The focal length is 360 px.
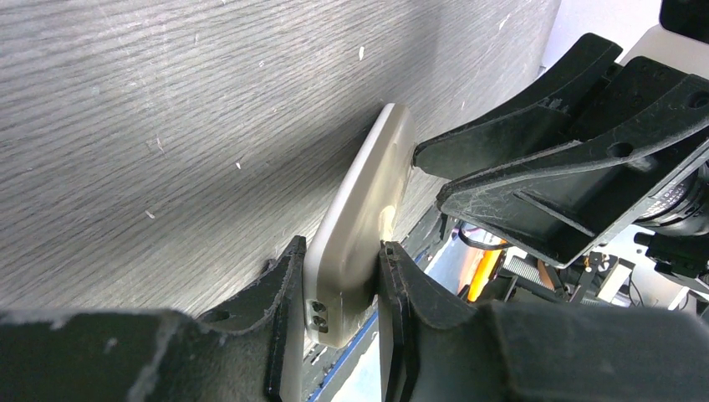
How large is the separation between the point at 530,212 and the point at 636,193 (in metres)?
0.04

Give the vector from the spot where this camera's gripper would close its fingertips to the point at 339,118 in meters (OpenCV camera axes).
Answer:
(-0.004, -0.058, 0.024)

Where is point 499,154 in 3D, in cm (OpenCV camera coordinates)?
(8.5, -2.8, 21.0)

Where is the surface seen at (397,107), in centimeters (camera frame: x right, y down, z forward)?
(2.3, -5.1, 19.4)

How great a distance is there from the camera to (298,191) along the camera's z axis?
0.555ft

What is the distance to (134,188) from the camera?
0.10m

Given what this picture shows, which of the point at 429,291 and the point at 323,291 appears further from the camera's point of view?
the point at 323,291

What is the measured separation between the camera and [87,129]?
0.09 m

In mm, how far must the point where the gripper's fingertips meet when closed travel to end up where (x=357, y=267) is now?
31

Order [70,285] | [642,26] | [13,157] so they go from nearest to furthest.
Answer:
[13,157]
[70,285]
[642,26]

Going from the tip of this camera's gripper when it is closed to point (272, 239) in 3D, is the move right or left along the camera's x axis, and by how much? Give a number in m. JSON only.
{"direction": "left", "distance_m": 0.035}

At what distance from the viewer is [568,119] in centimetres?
20.4

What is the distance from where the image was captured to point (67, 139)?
0.08 metres

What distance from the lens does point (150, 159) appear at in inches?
4.06

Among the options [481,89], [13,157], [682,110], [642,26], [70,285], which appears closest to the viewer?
[13,157]

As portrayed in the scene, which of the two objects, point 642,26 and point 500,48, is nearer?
point 500,48

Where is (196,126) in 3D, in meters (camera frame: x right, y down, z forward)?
(-0.049, -0.023, 0.112)

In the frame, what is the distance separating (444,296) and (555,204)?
124mm

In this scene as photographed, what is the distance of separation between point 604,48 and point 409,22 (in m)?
0.10

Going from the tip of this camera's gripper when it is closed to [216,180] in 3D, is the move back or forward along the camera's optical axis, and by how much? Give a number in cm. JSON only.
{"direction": "back", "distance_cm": 2.2}

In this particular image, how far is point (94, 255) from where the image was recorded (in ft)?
0.33

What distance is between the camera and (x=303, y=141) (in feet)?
0.52

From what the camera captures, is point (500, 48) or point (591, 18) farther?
point (591, 18)

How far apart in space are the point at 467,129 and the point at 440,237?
25.9cm

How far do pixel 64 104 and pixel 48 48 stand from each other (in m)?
0.01

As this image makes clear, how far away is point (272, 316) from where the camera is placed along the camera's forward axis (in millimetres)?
73

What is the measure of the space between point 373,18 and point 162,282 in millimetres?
141
